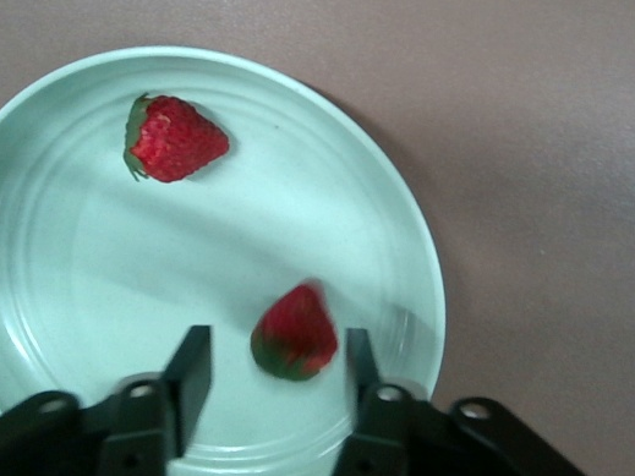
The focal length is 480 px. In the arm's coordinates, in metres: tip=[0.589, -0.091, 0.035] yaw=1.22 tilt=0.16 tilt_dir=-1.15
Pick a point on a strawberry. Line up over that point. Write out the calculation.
Strawberry: pixel (295, 334)
Spot straight below the gripper: (284, 349)
Gap right in the image ≈ 0.003 m
Gap up in the image ≈ 0.005 m
Image right, in the arm's axes = (cos(yaw), sin(yaw)) = (cos(1.22), sin(1.22)) = (0.344, 0.939)
Image up, in the arm's axes = (-sin(yaw), cos(yaw)) = (-0.939, 0.344)
Move = gap right * image right + gap up * image up = 0.003 * (0.344, 0.939) + 0.005 * (-0.939, 0.344) = (-0.004, 0.005) m
Target = tip + move = (0.589, -0.091) + (-0.004, 0.005) = (0.585, -0.086) m
Distance to move = sqrt((-0.004)^2 + 0.005^2) = 0.006 m
Lined up before the move (within 0.02 m)? 0.006 < 0.02, so yes
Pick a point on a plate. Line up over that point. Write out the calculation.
Plate: pixel (47, 261)
Spot straight below the gripper: (284, 349)
Gap right in the image ≈ -0.106 m
Gap up in the image ≈ 0.026 m
Image right, in the arm's axes = (cos(yaw), sin(yaw)) = (cos(1.22), sin(1.22)) = (0.344, 0.939)
Image up, in the arm's axes = (-sin(yaw), cos(yaw)) = (-0.939, 0.344)
Move = gap right * image right + gap up * image up = -0.106 * (0.344, 0.939) + 0.026 * (-0.939, 0.344) = (-0.061, -0.091) m
Target = tip + move = (0.589, -0.091) + (-0.061, -0.091) = (0.528, -0.182) m
Distance to move = sqrt((-0.061)^2 + (-0.091)^2) = 0.110 m
Lined up before the move (within 0.02 m)? 0.110 >= 0.02, so no
